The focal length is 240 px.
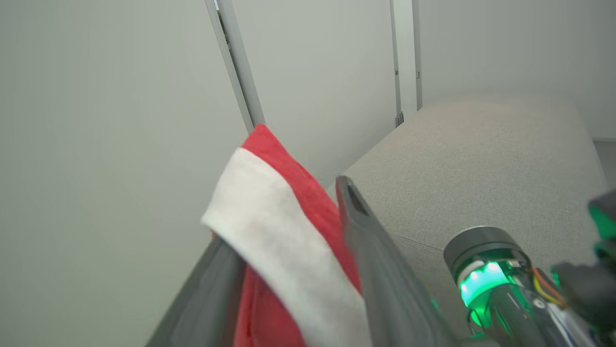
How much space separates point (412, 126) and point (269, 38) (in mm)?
566

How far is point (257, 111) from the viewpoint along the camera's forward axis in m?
0.75

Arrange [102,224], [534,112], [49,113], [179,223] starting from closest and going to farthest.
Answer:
[49,113]
[102,224]
[179,223]
[534,112]

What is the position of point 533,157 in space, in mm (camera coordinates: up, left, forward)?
(18, -494, 496)

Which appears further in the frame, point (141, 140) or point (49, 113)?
point (141, 140)

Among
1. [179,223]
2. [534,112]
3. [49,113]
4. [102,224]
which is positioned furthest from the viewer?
[534,112]

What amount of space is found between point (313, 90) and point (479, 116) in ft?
1.92

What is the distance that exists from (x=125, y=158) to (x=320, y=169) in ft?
2.29

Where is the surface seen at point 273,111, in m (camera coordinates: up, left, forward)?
(0.186, 0.116, 0.796)

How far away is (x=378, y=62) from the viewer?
4.175ft

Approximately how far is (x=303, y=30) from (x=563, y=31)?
3.505 ft

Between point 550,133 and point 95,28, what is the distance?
1074 millimetres

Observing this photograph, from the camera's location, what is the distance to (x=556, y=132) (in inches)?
23.05

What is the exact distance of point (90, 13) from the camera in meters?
0.43

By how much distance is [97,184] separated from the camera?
1.552 feet

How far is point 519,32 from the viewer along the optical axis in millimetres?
986

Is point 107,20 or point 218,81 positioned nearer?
point 107,20

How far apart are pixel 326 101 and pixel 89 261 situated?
35.03 inches

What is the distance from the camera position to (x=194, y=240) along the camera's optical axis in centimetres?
64.5

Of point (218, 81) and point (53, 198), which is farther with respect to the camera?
point (218, 81)

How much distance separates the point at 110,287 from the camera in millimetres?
506

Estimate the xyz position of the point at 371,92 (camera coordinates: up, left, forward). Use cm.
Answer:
(39.8, -34.1, 126.6)

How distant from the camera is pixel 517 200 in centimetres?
40.2
